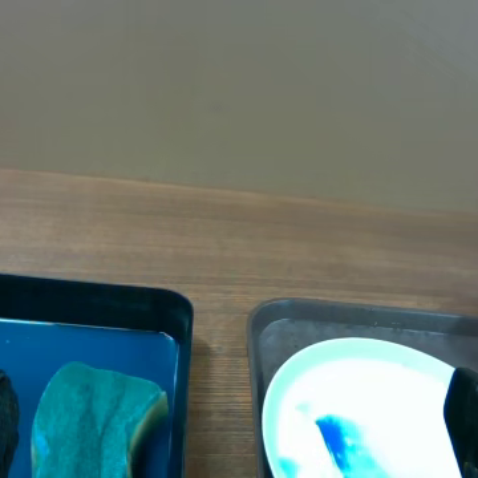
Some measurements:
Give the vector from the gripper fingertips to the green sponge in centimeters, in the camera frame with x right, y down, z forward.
(-7.4, 6.4, 15.3)

